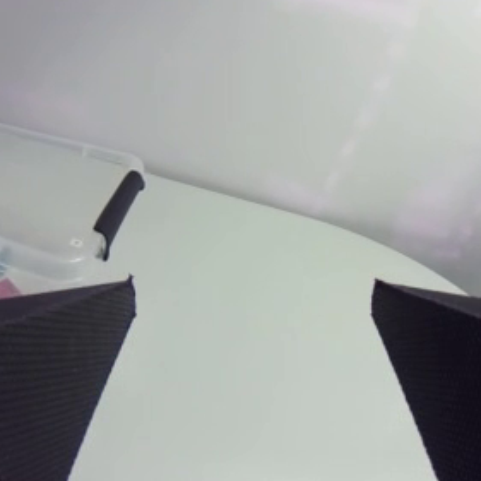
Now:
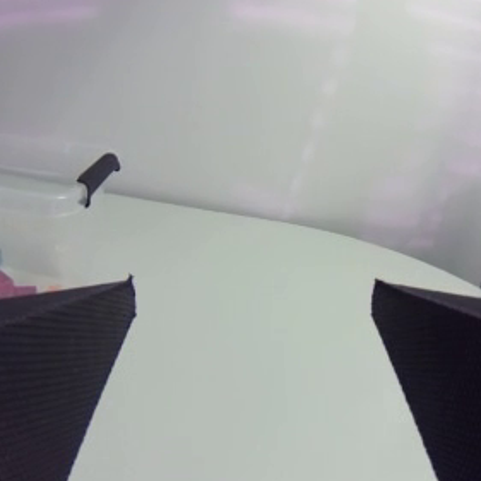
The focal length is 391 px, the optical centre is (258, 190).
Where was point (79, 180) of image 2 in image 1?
[96, 228]
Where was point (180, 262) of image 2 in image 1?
[201, 268]
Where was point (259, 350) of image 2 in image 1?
[276, 386]
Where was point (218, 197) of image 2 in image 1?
[246, 185]
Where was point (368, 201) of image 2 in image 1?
[402, 207]
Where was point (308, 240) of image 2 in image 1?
[336, 245]
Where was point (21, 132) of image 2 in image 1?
[39, 95]
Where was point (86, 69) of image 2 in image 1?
[114, 33]
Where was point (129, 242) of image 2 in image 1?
[148, 237]
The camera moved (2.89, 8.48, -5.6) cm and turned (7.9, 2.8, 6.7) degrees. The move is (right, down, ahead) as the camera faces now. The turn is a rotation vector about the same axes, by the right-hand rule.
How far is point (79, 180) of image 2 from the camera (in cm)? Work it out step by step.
Same point in image 1: (96, 228)
Lens distortion: too large to triangulate
Depth ≈ 30.9 cm
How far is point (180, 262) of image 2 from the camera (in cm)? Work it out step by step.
Same point in image 1: (201, 268)
Lens distortion: small
Corrected for the turn = (201, 268) rotated by (-7.9, -2.8, -6.7) degrees = (192, 334)
Parallax in y = 334 − 262 = 72 px
Pixels from centre = 334 − 190 = 144 px
Depth = (focal length × move down − pixels from centre × move ahead) ÷ parallax = (391 × 8.48 − 144 × (-5.6)) ÷ 72 = (3315.68 − (-806.4)) ÷ 72 = 4122.08 ÷ 72 = 57.3 cm
